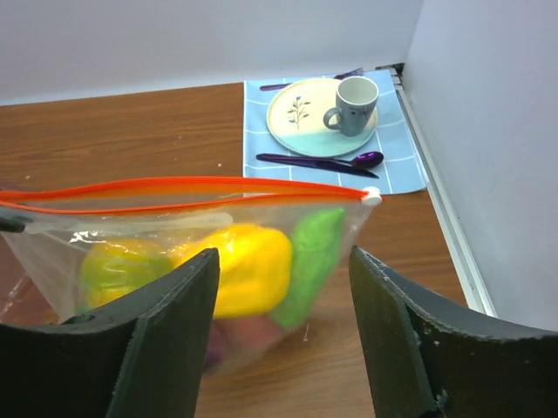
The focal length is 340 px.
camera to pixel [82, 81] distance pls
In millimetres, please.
712 millimetres

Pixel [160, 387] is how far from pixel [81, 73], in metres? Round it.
0.80 metres

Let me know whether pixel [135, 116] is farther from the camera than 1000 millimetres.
No

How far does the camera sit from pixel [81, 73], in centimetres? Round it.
70 centimetres

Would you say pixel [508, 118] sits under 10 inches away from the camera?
No

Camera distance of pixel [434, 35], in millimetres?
607 millimetres

